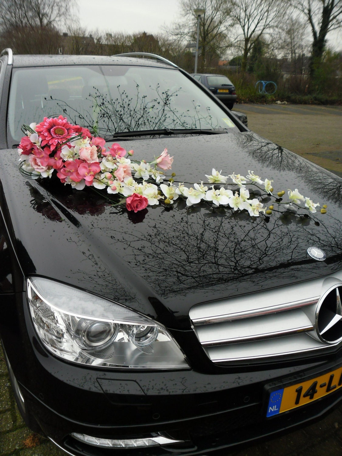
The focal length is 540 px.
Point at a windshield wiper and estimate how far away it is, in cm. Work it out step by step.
Location: (166, 133)
Edges: (105, 139), (225, 131)
Size in pixels = √((225 − 105)² + (139 − 131)²) = 120 px
Real size ≈ 57.1 cm
Depth = focal length × real size / size in pixels = 540 × 57.1 / 120 = 256.9 cm
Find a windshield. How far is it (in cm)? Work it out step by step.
Location: (112, 100)
Edges: (9, 94), (226, 114)
Size in pixels = √((226 − 9)² + (114 − 94)²) = 218 px
Real size ≈ 105.3 cm
Depth = focal length × real size / size in pixels = 540 × 105.3 / 218 = 260.8 cm
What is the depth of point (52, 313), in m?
1.673
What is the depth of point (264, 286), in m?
1.726
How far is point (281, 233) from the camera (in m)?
1.884
